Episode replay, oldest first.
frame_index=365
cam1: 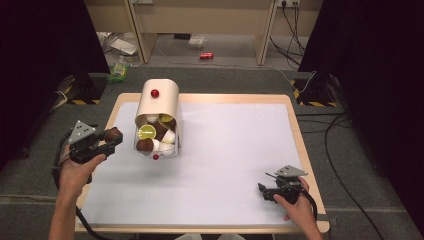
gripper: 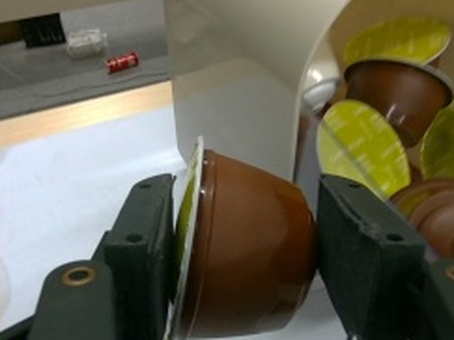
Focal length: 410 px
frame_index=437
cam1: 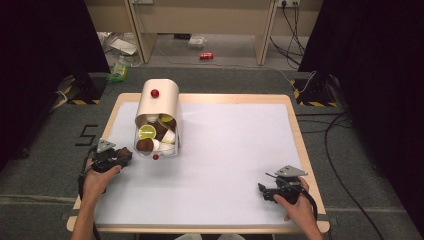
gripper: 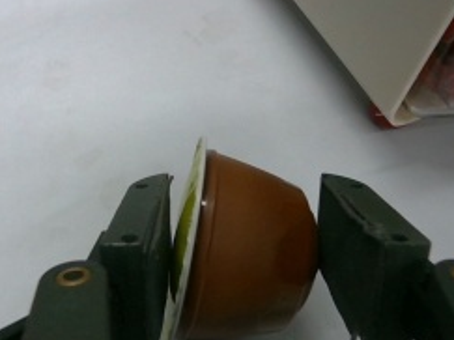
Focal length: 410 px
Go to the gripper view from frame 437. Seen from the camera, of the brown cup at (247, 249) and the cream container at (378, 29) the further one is the cream container.
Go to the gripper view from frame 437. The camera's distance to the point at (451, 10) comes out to 4.1in.
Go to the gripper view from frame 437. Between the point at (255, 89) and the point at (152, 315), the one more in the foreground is the point at (152, 315).
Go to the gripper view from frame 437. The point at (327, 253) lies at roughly 3.7in from the camera.
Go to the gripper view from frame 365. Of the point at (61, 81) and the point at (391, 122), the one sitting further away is the point at (61, 81).
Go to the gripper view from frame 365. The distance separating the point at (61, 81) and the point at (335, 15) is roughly 68.0in.
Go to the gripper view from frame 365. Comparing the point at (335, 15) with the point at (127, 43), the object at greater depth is the point at (127, 43).
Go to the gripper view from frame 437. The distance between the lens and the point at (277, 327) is 3.6in.
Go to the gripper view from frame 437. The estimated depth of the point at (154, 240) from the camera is 3.0in.
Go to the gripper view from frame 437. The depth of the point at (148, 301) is 2.8in.
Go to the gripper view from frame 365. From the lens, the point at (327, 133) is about 6.1in away.
